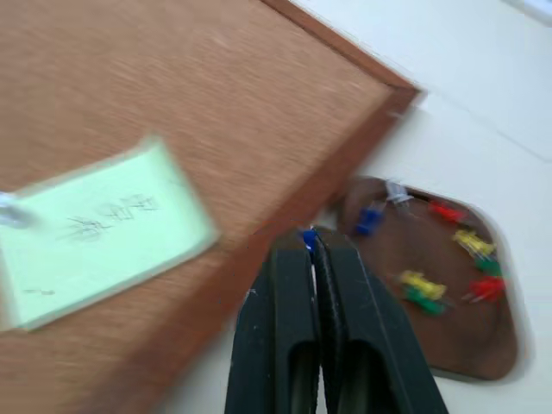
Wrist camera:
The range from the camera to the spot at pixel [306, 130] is 18.8 cm.
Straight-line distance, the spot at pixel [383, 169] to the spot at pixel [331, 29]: 12.5 cm.
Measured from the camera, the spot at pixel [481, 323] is 15.2 cm away.
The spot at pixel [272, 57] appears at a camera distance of 21.5 cm.
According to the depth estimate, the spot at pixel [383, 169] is 19.5 cm from the camera.
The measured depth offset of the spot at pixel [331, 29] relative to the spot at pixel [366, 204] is 7.9 cm.
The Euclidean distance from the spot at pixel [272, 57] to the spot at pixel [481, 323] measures 18.7 cm.
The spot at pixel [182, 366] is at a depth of 11.1 cm.
